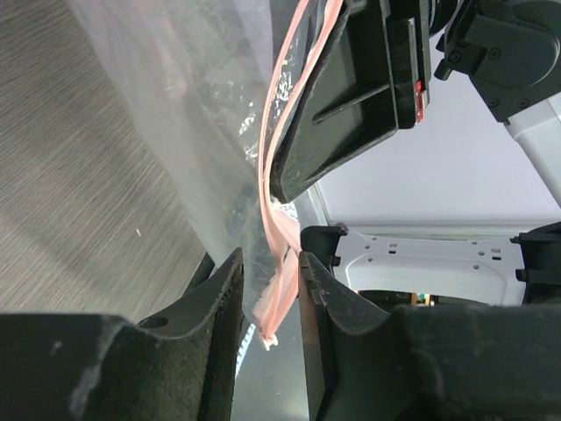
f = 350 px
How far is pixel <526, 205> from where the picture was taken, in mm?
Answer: It's 675 millimeters away.
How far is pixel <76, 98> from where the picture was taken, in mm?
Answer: It's 283 millimeters away.
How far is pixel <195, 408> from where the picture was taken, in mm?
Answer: It's 65 millimeters away.
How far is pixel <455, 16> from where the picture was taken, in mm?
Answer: It's 209 millimeters away.
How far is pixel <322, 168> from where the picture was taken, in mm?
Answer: It's 155 millimeters away.
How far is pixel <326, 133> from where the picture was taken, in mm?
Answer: It's 154 millimeters away.
